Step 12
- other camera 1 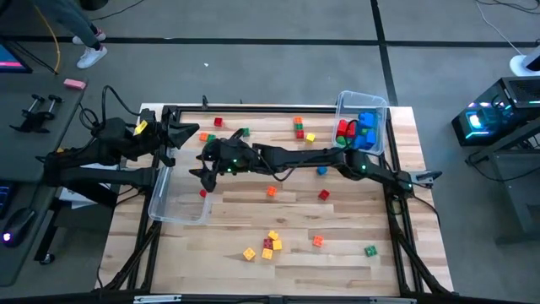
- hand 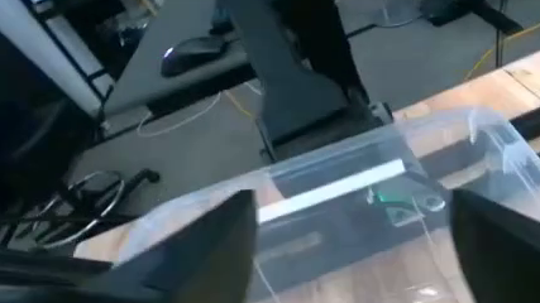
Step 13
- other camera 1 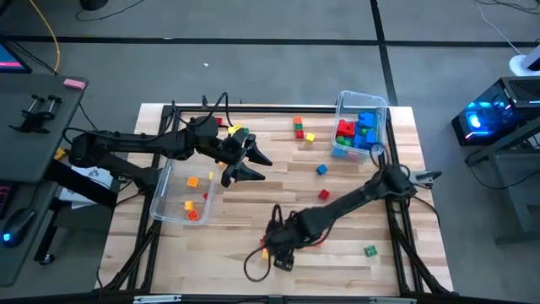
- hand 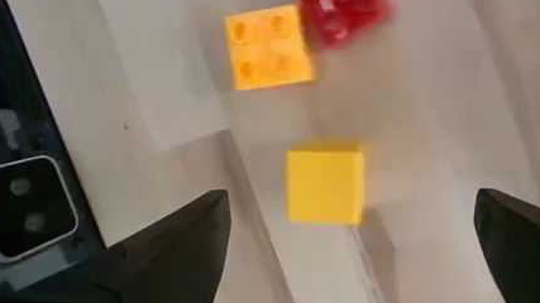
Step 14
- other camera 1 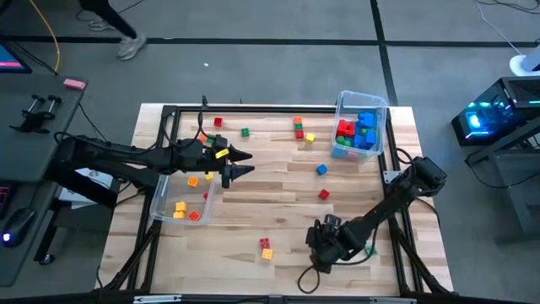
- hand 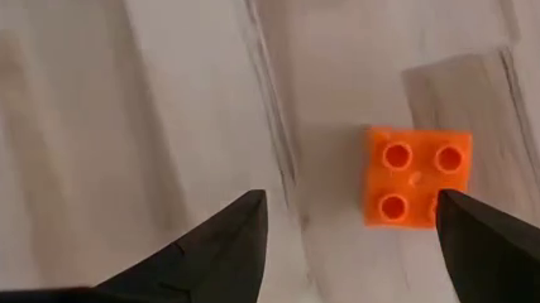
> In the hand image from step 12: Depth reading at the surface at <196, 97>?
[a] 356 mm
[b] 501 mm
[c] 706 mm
[c] 706 mm
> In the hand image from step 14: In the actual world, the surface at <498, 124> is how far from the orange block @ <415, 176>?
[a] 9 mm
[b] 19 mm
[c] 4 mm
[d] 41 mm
[d] 41 mm
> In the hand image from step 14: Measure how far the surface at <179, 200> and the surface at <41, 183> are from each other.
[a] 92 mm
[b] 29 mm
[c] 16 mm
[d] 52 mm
[d] 52 mm
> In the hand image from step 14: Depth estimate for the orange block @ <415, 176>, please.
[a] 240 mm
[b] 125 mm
[b] 125 mm
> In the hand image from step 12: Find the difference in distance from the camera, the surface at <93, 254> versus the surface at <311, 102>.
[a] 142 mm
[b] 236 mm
[b] 236 mm
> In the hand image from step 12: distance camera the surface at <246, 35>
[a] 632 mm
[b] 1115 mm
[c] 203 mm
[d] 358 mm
[d] 358 mm
